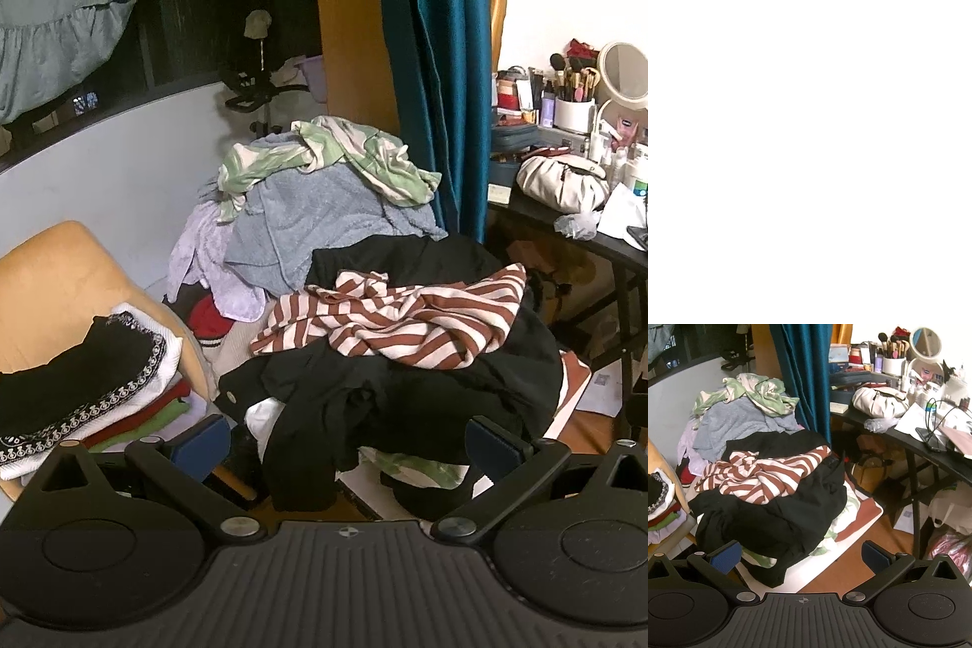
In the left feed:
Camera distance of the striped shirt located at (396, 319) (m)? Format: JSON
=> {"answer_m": 0.501}
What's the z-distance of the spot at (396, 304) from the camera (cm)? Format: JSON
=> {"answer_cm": 51.4}
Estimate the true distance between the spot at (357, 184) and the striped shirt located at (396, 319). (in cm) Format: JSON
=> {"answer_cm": 30.1}
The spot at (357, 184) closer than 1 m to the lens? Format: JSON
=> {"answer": true}
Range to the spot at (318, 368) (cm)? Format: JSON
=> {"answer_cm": 52.1}
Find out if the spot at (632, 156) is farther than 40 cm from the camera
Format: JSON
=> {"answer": true}
